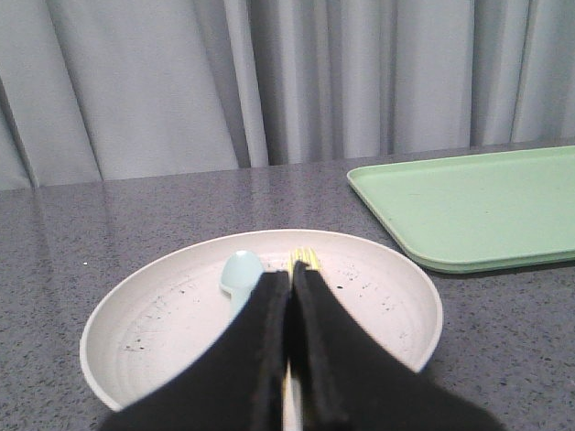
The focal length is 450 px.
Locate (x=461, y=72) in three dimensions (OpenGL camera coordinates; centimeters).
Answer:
(24.5, 20.2, -63.0)

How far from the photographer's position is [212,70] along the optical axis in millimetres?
598

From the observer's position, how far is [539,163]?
0.552 meters

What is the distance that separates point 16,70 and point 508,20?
2.111ft

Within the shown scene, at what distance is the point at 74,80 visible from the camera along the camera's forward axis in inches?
22.90

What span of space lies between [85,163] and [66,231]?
186 millimetres

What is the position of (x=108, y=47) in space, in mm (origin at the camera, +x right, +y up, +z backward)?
(-228, 215, -569)

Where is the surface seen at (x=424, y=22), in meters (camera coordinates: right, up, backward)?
(0.186, 0.262, -0.601)

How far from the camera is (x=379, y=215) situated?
0.410m

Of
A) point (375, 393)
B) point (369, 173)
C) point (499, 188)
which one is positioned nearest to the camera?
point (375, 393)

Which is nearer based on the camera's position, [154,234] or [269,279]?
[269,279]

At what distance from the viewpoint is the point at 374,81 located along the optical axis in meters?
0.624

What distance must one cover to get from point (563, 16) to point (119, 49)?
0.592m

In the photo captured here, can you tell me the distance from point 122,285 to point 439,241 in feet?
0.816

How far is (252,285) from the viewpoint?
1.019 ft

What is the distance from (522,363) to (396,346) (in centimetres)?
6.3

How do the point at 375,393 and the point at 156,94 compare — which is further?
the point at 156,94

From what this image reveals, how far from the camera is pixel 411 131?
26.20 inches

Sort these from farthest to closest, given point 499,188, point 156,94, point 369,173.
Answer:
point 156,94
point 369,173
point 499,188

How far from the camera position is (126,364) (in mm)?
253

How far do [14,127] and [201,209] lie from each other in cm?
31.4

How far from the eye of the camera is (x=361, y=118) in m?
0.638

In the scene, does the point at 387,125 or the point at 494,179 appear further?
the point at 387,125
